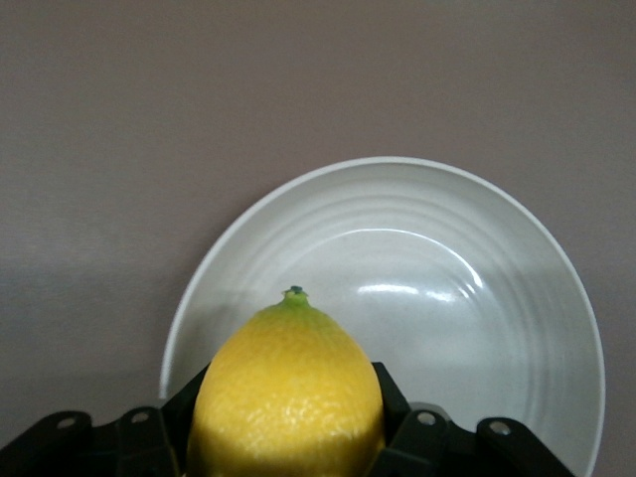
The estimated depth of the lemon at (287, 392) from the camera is 10.4 centimetres.
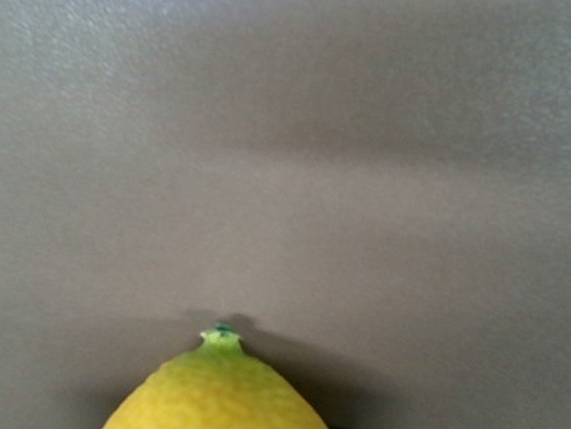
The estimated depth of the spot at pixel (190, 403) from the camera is 11.4 centimetres.
